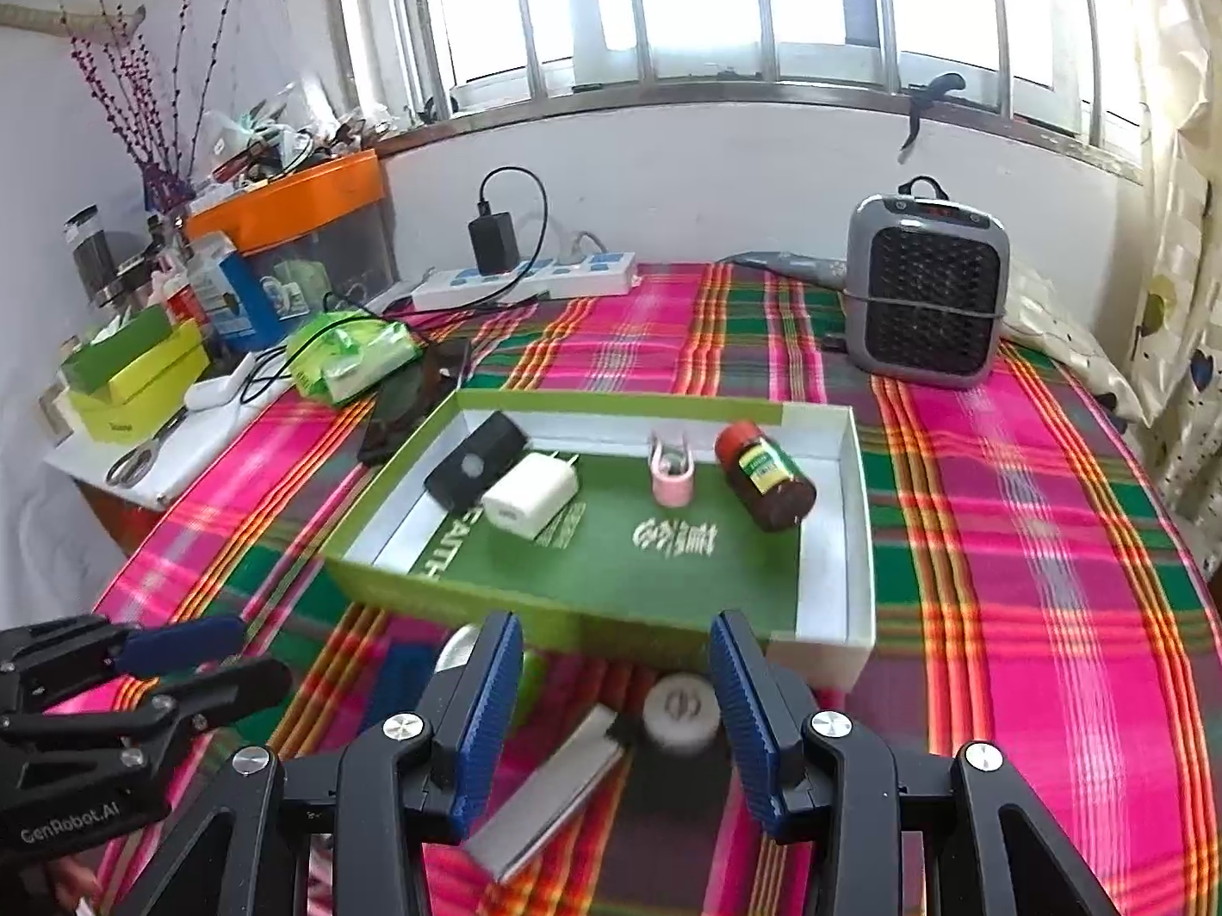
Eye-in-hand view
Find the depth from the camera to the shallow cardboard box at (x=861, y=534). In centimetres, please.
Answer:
It's 20.1 cm away.
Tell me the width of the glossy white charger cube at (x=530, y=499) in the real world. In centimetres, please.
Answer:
Roughly 3.4 cm.
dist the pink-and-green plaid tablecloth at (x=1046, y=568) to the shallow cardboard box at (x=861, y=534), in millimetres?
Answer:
About 117 mm, straight-line.
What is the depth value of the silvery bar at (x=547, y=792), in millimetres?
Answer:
Close to 157 mm.
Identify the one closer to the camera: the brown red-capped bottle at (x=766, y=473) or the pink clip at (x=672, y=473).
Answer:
The brown red-capped bottle, it seems.
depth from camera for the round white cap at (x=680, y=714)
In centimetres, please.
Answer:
I'd estimate 16.6 cm.
